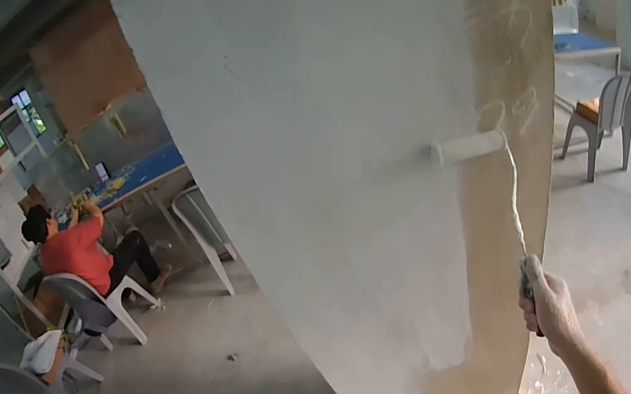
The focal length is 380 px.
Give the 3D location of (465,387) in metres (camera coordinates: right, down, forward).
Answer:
(0.396, 0.508, 0.881)

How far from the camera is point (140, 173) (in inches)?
105.09

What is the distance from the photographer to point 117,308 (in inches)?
90.91

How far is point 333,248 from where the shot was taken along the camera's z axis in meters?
0.548

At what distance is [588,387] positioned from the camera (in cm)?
33.2

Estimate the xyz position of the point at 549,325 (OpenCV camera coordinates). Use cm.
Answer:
(28.3, 14.9, 38.3)

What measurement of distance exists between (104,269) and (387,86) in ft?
7.906

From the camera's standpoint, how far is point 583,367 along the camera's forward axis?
33.9 cm

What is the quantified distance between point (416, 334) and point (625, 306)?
1.622m

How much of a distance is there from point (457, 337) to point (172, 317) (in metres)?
2.268

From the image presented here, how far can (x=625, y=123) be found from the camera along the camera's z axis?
2049 mm

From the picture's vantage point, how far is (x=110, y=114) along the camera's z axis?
9.086ft

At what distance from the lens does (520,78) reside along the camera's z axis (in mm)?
443

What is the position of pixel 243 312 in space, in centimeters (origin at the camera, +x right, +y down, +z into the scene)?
(-47.2, 70.6, 233.0)

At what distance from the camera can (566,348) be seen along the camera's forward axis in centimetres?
36.1
